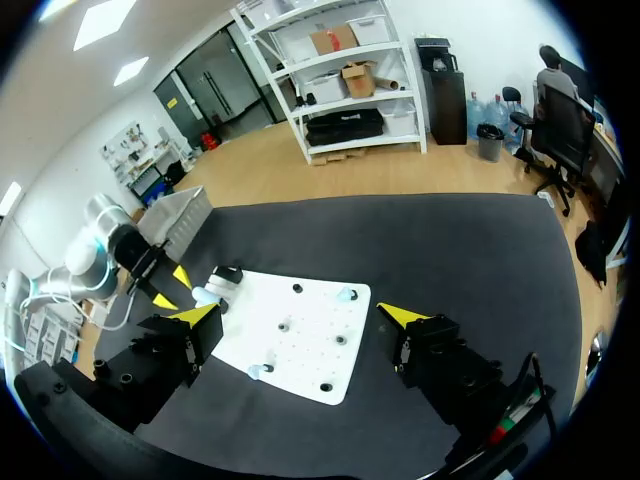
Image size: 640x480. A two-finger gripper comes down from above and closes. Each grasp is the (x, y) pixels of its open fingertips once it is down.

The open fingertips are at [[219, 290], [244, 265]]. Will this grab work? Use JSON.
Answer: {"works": false, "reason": "blocked"}

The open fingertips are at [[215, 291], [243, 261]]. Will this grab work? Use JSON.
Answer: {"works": false, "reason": "blocked"}

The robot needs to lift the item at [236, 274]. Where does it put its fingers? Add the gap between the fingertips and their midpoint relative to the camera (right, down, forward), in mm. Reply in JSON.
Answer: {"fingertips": [[227, 291], [241, 266]], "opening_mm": 54, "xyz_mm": [-128, 81, 359]}

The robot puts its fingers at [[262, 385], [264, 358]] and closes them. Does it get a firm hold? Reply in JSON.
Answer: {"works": true}

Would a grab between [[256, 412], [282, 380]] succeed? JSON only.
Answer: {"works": false, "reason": "misses"}

